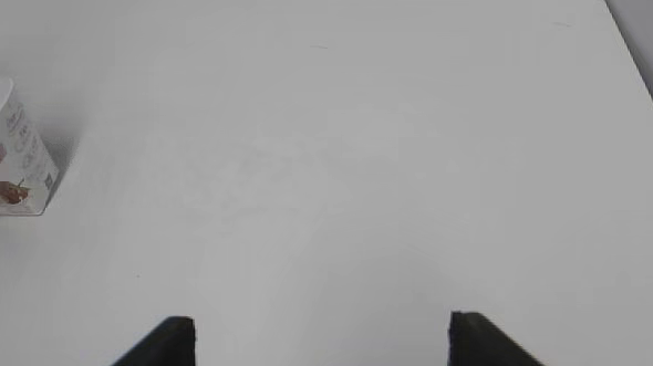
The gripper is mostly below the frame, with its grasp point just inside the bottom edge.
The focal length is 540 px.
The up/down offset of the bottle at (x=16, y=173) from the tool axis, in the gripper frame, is 4.5 centimeters down.
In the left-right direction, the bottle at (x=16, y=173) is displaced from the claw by 21.6 centimeters left.
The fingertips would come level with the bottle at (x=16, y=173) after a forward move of 28.4 centimeters.
